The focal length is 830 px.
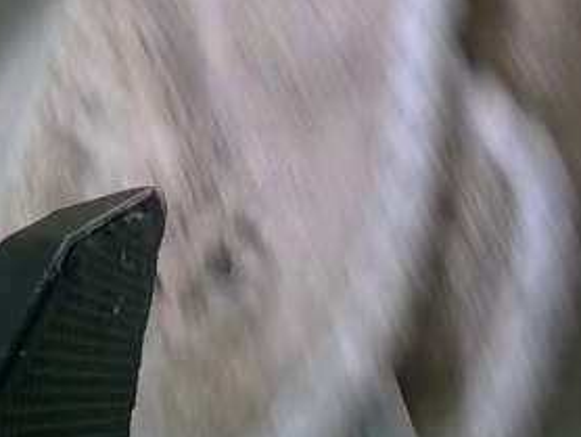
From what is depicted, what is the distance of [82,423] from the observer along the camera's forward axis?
77 millimetres

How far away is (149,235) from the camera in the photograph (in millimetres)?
101

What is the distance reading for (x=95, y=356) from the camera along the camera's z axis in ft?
0.265

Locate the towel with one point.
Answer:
(318, 139)

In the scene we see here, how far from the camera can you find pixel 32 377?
6.8 cm

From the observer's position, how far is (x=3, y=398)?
0.208 ft

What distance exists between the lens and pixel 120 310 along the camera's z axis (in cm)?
8.9

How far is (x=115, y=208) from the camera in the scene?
0.091m

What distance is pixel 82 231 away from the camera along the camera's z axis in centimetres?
8.1
